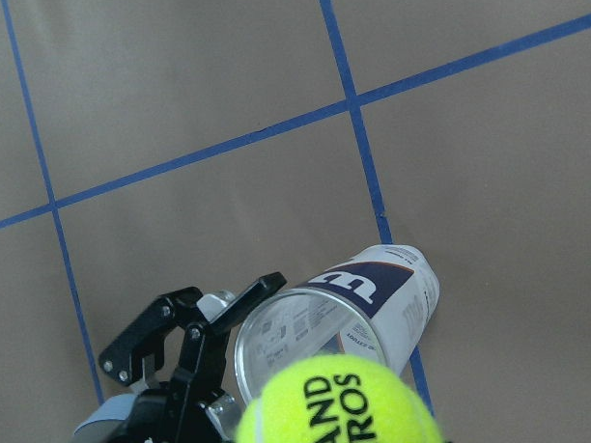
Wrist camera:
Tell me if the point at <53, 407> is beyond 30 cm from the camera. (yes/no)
Yes.
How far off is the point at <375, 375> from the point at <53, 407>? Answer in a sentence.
The actual distance between the point at <53, 407> and the point at <375, 375> is close to 59.5 cm.
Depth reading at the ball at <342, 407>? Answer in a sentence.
The ball at <342, 407> lies at roughly 12.3 cm from the camera.
